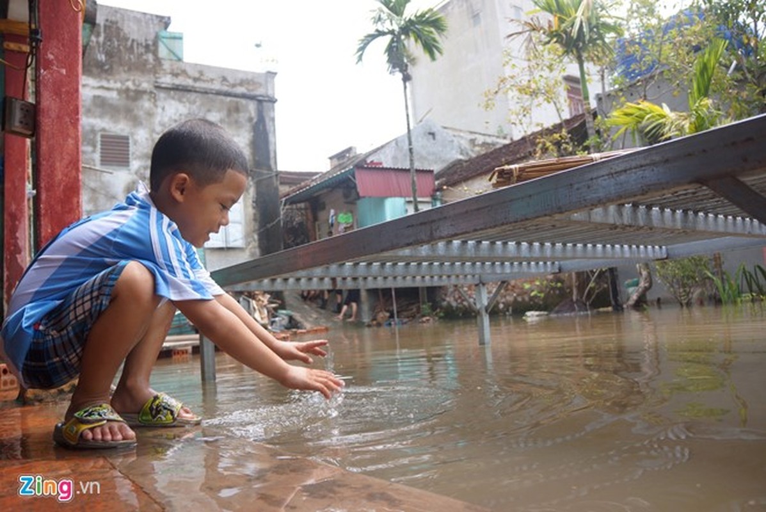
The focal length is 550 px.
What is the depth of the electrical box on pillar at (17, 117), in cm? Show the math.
Endpoints: (19, 98), (19, 135)
Actual size ≈ 19.5 cm
Size in pixels = 135 - 98 = 37 px
Depth = focal length · actual size / size in pixels = 550 · 19.5 / 37 = 289.9 cm
